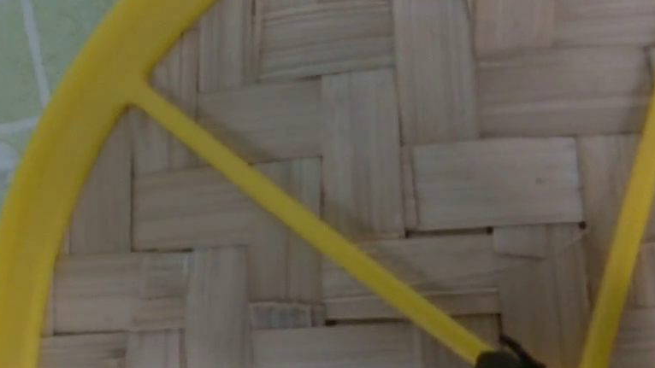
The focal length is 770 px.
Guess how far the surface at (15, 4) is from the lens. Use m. 0.236 meters
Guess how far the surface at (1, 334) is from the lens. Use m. 0.147 meters
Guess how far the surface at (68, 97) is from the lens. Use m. 0.149 meters
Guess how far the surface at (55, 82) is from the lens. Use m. 0.233 meters
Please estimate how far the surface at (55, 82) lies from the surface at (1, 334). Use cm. 10.7 centimeters
